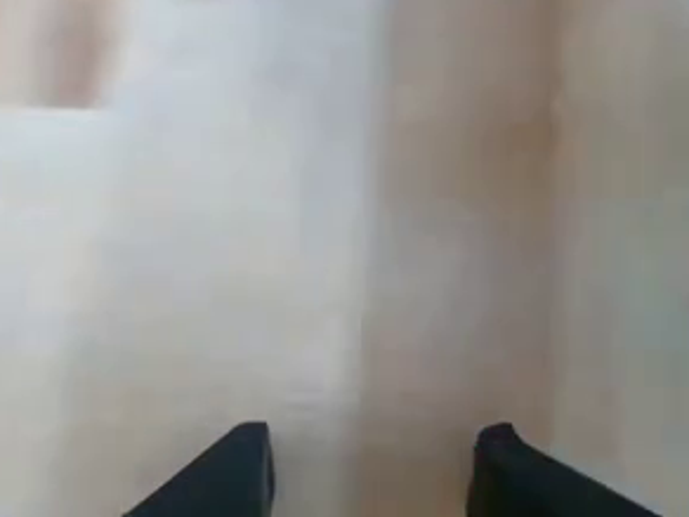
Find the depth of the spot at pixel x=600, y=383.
From the lens, the spot at pixel x=600, y=383 is about 11.3 cm away.
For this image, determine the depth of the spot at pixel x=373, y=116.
Relative to the camera, the spot at pixel x=373, y=116 sits at a depth of 12.4 cm.
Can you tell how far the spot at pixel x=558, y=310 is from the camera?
The camera is separated from the spot at pixel x=558, y=310 by 11.6 cm.
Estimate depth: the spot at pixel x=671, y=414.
The spot at pixel x=671, y=414 sits 11.3 cm from the camera.
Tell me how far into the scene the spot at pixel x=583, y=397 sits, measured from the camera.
The depth of the spot at pixel x=583, y=397 is 11.3 cm.
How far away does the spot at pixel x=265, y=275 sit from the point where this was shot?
The spot at pixel x=265, y=275 lies at roughly 11.6 cm from the camera.
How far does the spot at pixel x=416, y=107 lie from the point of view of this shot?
The depth of the spot at pixel x=416, y=107 is 12.5 cm.
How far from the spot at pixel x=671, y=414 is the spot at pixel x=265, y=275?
The 3D distance between the spot at pixel x=265, y=275 and the spot at pixel x=671, y=414 comes to 6.3 cm.
